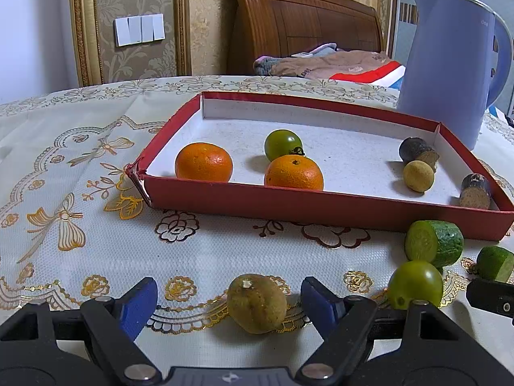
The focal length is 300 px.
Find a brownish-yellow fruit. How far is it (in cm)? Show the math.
Pixel: (255, 301)
Opposite edges: (227, 303), (286, 303)
Size in the image = 286 - 227 = 59 px
True size: about 2.8 cm
Distance from the camera = focal length * true size / size in the image = 300 * 2.8 / 59 = 14.2 cm
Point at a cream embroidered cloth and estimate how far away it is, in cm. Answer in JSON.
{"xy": [25, 206], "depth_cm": 22.4}
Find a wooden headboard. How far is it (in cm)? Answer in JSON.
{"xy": [283, 17], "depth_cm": 114.1}
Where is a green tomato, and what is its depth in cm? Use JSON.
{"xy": [417, 280], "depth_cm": 13.6}
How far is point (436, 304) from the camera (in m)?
0.132
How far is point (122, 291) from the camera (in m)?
0.164
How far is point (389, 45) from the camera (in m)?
2.544
